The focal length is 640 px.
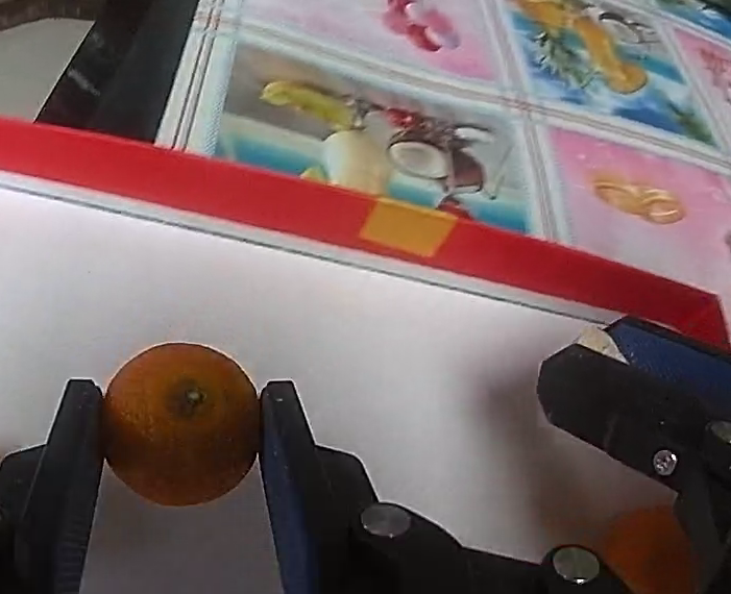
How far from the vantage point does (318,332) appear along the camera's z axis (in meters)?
0.182

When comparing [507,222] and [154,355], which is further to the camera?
[507,222]

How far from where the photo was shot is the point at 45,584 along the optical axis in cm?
6.8

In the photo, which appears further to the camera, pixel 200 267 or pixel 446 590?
pixel 200 267

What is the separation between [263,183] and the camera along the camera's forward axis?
17.3cm

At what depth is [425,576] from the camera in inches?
2.98

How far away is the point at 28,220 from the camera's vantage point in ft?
0.551

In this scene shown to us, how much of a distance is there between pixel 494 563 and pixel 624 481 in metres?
0.126

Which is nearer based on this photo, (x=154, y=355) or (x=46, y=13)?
(x=154, y=355)

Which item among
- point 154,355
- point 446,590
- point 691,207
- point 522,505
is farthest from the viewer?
point 691,207

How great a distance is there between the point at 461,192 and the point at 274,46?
9.7 centimetres

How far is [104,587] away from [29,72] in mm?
1389

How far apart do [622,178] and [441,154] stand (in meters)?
0.093

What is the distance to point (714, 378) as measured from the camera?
0.135 meters

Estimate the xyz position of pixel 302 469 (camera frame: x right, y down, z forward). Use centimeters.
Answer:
(-0.9, 2.6, 9.6)

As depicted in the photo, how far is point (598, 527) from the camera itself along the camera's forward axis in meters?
0.179

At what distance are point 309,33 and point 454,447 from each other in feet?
0.607

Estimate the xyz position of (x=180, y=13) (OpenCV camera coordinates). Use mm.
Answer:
(-75, -122, 248)

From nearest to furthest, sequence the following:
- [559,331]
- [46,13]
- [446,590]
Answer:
[446,590], [559,331], [46,13]

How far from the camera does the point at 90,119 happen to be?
0.691 ft

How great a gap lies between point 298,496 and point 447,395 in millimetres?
102

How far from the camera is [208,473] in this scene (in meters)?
0.109

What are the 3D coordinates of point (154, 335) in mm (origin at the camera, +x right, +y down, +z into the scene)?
(-56, 11, 165)
